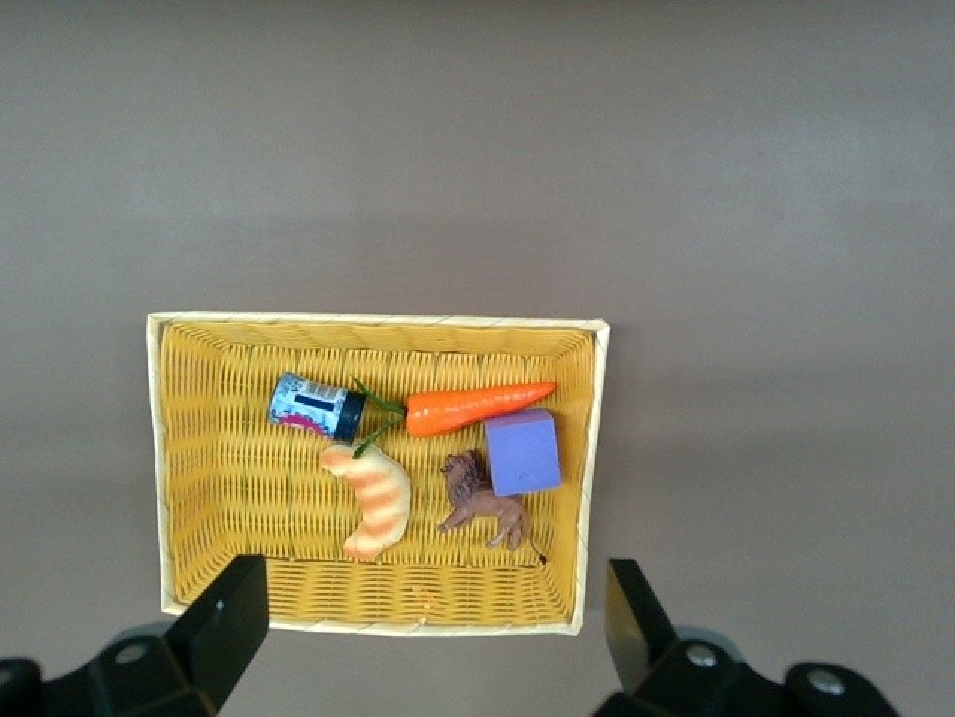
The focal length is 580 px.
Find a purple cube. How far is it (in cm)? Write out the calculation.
Position in the image: (523, 451)
Endpoints: (518, 413), (528, 493)
Size in the image = √((528 - 518)² + (493 - 413)²) = 81 px
Real size ≈ 7.1 cm
Distance from the camera = focal length × real size / size in the image = 580 × 7.1 / 81 = 50.8 cm
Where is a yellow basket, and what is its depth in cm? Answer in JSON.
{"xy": [373, 320], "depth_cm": 47.7}
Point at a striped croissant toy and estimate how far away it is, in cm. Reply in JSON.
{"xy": [373, 501], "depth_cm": 53.2}
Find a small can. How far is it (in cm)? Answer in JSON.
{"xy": [314, 404], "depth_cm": 51.0}
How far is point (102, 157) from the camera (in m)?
0.522
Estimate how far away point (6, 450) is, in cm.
56.3
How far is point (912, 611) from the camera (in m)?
0.602
